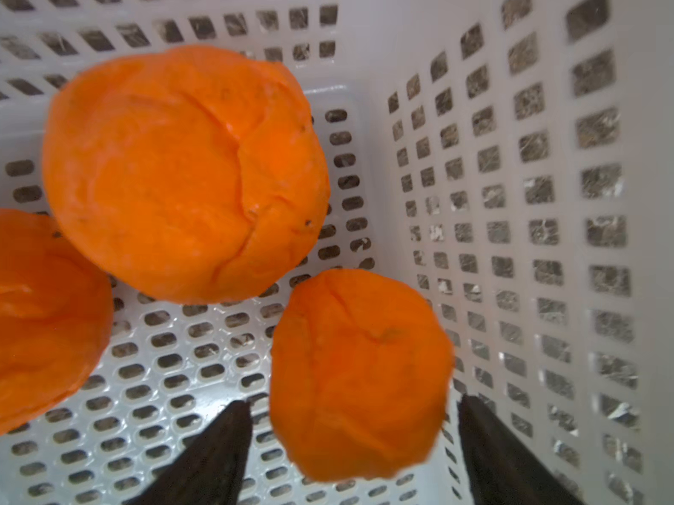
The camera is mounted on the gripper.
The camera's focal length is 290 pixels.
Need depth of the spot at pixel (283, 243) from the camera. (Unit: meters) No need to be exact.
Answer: That's 0.08 meters.
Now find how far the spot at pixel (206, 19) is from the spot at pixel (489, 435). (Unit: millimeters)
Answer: Straight line: 139 millimeters.
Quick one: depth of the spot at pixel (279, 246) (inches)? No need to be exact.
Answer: Its depth is about 3 inches.
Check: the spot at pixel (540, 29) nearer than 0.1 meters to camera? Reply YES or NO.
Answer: YES.
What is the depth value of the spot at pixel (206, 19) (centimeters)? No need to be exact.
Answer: The camera is 9 centimeters from the spot at pixel (206, 19).
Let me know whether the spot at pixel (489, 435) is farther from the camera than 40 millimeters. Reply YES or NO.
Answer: YES.
